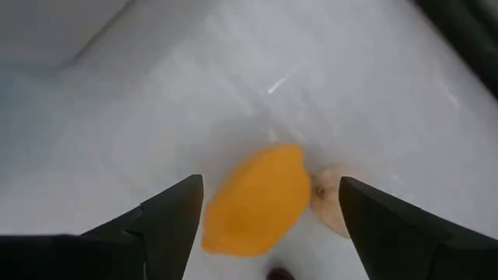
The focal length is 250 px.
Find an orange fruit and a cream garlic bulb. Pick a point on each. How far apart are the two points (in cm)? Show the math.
Orange fruit: at (257, 200), depth ≈ 12.9 cm
Cream garlic bulb: at (331, 204), depth ≈ 14.9 cm
Difference in the image plane ≈ 4.5 cm
Depth difference = 14.9 - 12.9 = 2.0 cm
Total distance = sqrt(difference in the image plane^2 + depth difference^2) = sqrt(4.5^2 + 2.0^2) = 4.9 cm
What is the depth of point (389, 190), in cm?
18.0
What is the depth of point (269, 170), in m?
0.130
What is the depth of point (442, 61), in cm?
17.9
